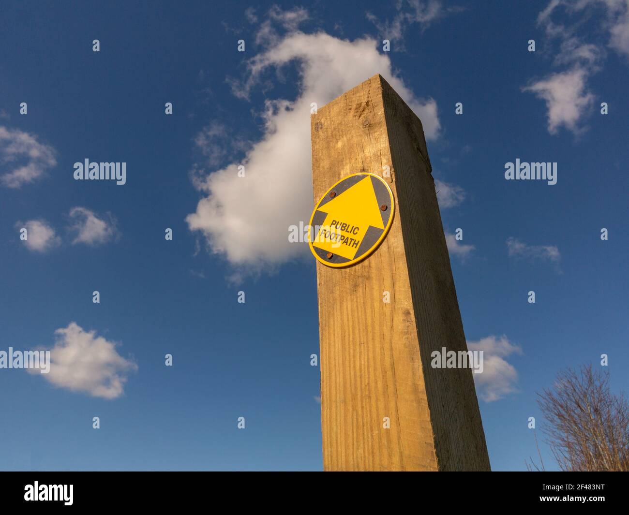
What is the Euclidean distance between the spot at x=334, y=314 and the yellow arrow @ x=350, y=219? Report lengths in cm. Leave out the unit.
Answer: 9.7
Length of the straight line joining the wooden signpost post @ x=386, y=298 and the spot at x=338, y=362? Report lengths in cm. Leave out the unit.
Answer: 7.7
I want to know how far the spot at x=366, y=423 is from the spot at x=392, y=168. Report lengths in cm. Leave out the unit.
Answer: 25.0
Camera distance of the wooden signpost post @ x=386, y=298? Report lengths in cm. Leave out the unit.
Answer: 46.7
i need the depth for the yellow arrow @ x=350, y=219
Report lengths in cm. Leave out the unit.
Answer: 52.2
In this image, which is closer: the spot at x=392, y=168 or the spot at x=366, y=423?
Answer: spot at x=366, y=423
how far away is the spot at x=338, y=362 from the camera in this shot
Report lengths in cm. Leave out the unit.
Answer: 48.0
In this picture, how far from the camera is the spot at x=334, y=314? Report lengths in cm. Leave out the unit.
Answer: 50.5
